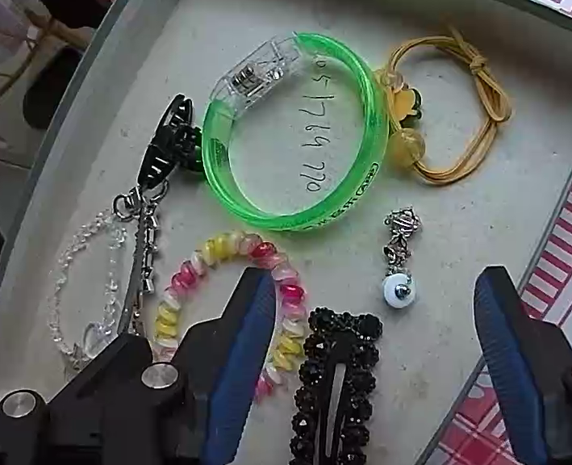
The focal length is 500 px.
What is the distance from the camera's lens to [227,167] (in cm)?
20.5

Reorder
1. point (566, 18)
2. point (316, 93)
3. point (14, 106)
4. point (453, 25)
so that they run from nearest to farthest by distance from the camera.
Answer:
point (566, 18) → point (453, 25) → point (316, 93) → point (14, 106)

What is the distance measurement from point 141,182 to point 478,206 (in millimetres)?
140

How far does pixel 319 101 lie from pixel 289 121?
1.5cm

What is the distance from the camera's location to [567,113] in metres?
0.152

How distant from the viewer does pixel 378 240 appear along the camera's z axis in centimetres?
17.9

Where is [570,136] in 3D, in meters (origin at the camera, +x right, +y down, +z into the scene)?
(0.100, -0.032, 0.152)

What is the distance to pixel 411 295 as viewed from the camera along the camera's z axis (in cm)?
16.7

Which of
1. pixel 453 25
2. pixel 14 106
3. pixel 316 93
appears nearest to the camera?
pixel 453 25

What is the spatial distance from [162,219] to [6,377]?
0.512 feet

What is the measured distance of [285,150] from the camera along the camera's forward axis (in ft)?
0.649

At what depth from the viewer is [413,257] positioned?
174 millimetres

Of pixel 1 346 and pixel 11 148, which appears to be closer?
pixel 1 346

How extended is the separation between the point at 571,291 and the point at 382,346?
0.071 meters

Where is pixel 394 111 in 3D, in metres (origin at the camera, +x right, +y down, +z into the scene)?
(0.039, -0.043, 0.171)

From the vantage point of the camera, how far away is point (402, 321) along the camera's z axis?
17.4 cm

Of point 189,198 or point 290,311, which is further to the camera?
point 189,198

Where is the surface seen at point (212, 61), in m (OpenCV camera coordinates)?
(-0.036, -0.078, 0.221)

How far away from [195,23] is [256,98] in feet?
0.207

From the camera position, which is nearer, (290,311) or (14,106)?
(290,311)

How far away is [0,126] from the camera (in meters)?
0.587

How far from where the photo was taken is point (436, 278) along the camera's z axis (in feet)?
0.556
